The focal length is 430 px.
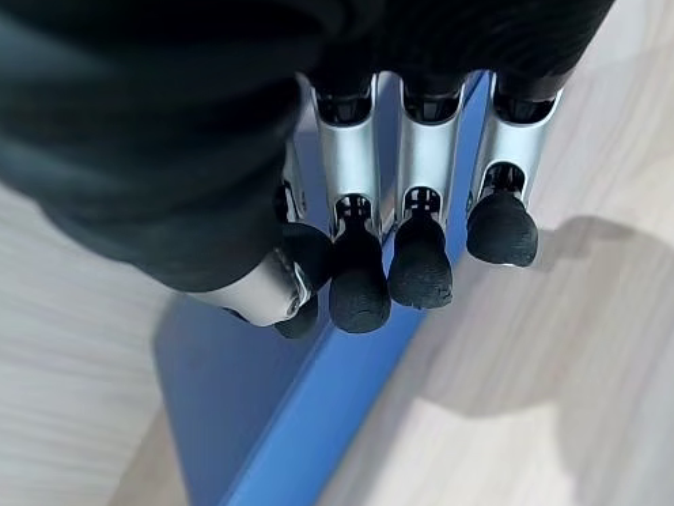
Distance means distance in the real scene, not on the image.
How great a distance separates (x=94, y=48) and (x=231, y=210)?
0.086 ft

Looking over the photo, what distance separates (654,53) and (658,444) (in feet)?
0.639

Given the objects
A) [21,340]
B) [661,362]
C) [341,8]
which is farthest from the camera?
[21,340]

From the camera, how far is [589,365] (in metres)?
0.176

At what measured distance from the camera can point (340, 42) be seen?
0.070 m

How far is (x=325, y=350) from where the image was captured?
0.200 meters

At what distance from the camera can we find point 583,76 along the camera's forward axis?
25.2 cm

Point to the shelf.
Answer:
[522, 490]

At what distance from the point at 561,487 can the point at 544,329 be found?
6.7 centimetres

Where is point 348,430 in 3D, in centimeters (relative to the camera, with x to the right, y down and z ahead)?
(0.6, 9.6, 22.5)

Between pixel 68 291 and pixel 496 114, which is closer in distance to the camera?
pixel 496 114

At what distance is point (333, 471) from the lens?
9.05 inches

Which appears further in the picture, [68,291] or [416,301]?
[68,291]

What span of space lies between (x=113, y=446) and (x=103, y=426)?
23 mm

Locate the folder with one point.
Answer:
(265, 437)

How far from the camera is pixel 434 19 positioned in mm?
68

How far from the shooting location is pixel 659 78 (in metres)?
0.221

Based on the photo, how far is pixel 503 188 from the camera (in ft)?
0.403

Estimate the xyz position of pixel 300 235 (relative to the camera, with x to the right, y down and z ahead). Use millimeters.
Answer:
(-9, -4, 114)
